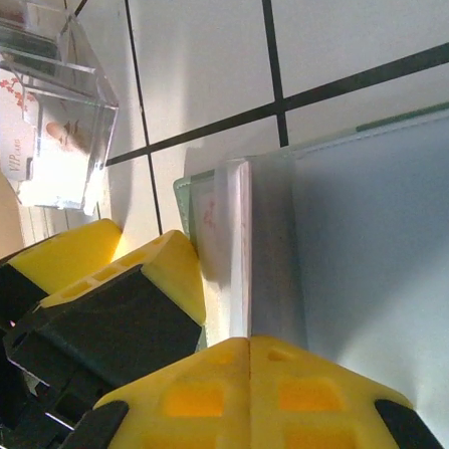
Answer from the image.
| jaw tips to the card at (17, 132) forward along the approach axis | 17.0 centimetres |
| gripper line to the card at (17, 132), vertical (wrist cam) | up by 0.8 centimetres |
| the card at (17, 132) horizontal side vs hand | left |
